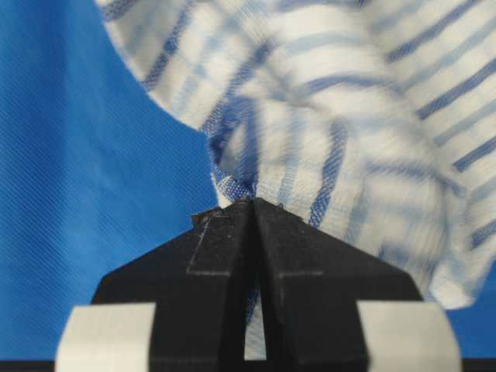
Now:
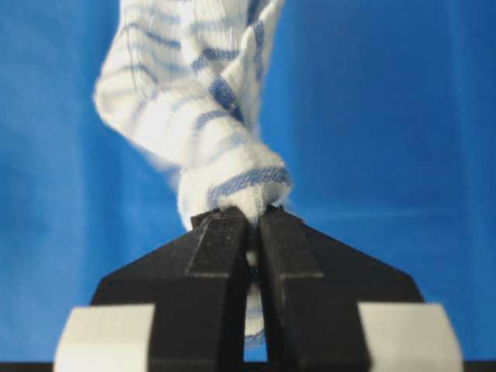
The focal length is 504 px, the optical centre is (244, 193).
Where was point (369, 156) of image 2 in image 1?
out of view
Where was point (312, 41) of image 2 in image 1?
out of view
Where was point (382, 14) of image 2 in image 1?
out of view
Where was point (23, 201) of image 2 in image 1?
out of view
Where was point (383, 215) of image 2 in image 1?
out of view
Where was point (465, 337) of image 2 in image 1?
out of view
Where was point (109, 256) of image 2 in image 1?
[32, 327]
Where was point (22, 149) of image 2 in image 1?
out of view
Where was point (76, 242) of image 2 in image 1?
out of view
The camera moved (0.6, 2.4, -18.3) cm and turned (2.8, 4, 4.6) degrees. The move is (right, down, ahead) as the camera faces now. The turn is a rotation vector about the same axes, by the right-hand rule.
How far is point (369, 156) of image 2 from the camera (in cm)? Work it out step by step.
Same point in image 1: out of view, so can't triangulate
Depth by eye: about 40.7 cm
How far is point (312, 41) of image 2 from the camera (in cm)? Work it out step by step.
Same point in image 1: out of view, so can't triangulate
Depth by eye: about 41.0 cm
